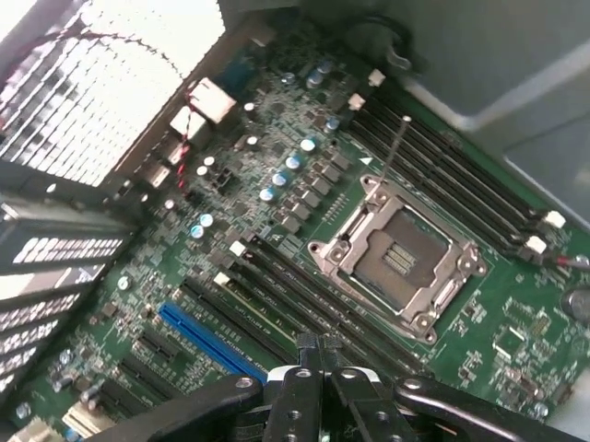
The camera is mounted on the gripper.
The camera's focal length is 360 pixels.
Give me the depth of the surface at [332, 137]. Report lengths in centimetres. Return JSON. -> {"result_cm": 23.8}
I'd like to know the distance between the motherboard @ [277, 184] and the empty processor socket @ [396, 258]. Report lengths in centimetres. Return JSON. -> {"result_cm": 9.0}
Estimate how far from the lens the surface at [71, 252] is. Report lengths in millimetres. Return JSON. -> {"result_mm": 173}
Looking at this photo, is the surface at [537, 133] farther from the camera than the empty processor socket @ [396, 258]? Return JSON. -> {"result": false}
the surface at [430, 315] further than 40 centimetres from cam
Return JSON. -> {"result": false}
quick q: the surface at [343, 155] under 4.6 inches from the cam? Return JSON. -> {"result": false}
